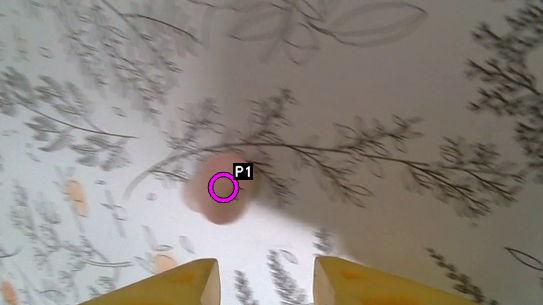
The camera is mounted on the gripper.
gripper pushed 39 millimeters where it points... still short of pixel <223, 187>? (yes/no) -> no
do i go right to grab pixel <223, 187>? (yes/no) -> no
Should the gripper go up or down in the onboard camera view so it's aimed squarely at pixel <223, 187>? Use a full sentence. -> In my own camera frame, to point at pixel <223, 187> I have to go up.
